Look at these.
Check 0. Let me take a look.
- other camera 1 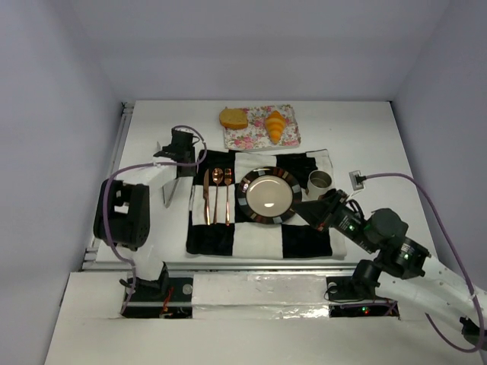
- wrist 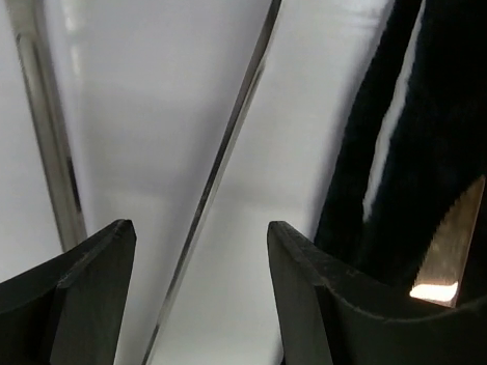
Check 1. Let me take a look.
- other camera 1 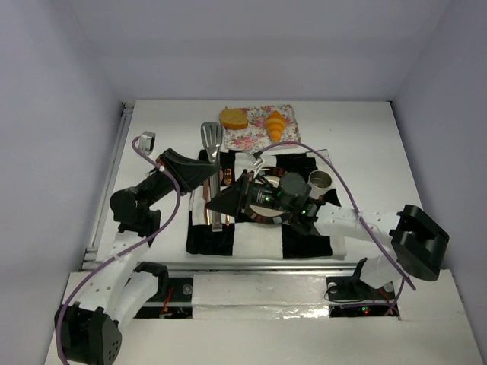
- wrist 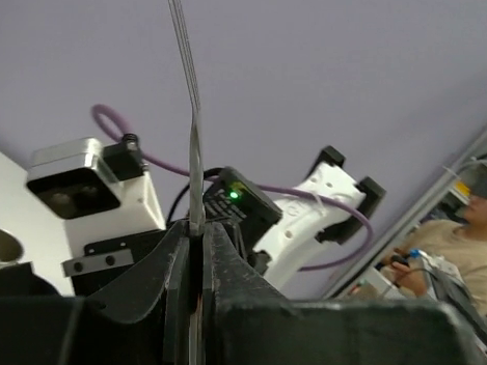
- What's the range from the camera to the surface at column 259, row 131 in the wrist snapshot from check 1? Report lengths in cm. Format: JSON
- {"estimate_cm": 83.4}
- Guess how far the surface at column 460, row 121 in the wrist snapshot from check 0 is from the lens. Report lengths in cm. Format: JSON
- {"estimate_cm": 15.5}
